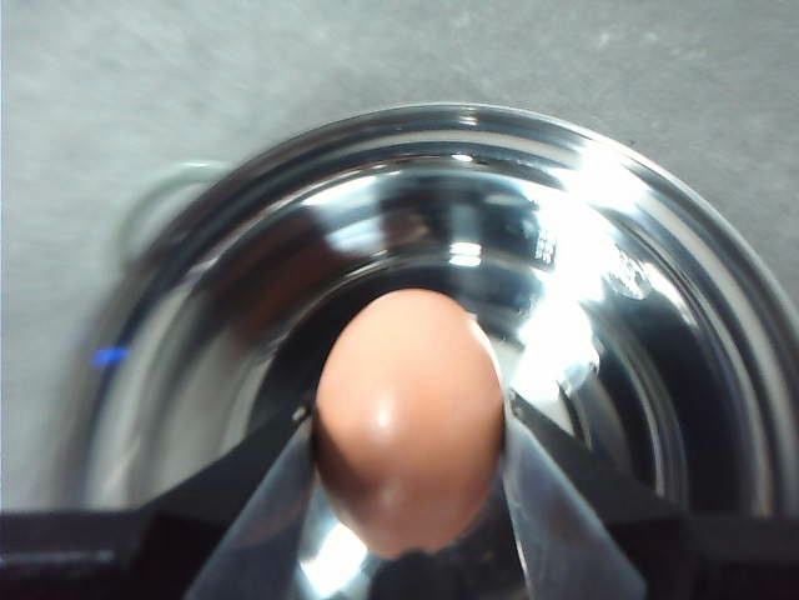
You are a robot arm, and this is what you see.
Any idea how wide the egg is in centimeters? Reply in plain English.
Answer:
To grasp the egg, the gripper must open about 3.9 cm.
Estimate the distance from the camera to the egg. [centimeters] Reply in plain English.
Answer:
The distance from the camera to the egg is 10.5 cm.
